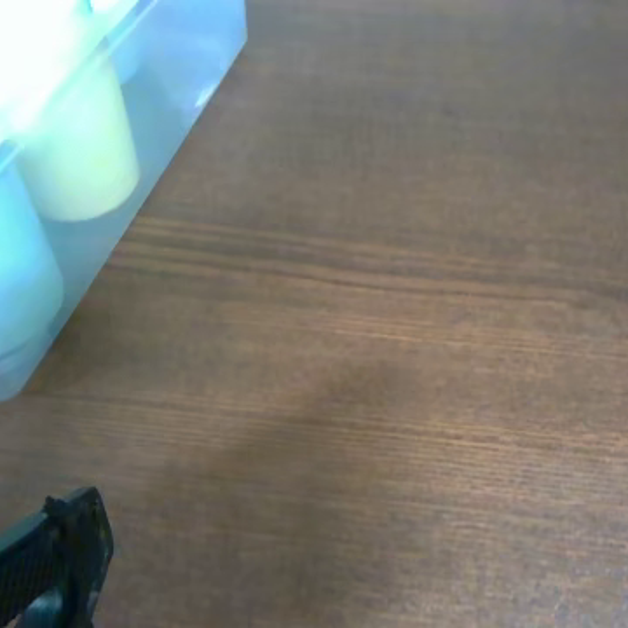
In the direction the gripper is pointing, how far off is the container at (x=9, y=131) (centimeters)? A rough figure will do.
12 cm
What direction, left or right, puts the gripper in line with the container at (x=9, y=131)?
Left
